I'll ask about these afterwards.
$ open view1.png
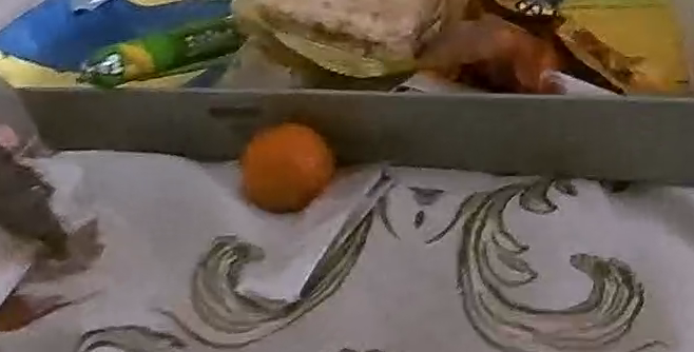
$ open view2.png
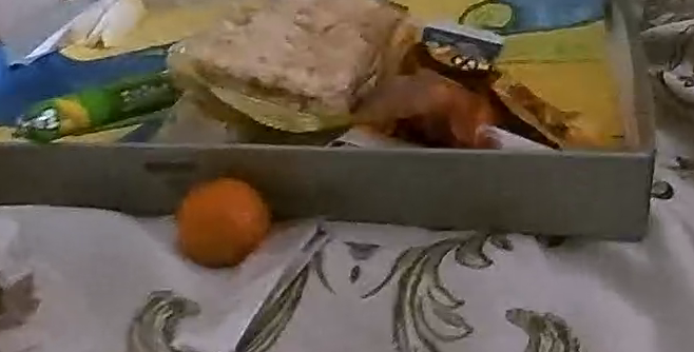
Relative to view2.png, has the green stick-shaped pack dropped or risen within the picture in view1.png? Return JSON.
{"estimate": "risen"}
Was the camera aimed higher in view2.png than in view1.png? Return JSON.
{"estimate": "yes"}
